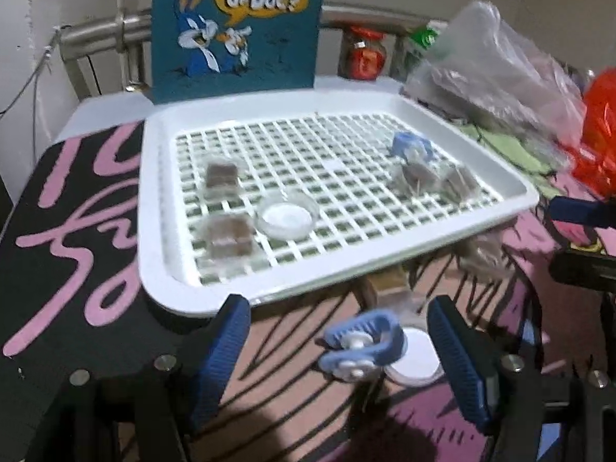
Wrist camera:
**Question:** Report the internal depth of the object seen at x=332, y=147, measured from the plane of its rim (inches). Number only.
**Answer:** 1.1

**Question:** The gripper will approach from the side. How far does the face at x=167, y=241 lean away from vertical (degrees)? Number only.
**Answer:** 18

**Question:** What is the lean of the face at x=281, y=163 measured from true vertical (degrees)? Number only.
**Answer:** 89

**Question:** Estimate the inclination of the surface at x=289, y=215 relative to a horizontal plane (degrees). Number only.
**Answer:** 7

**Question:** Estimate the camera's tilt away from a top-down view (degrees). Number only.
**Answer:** 47

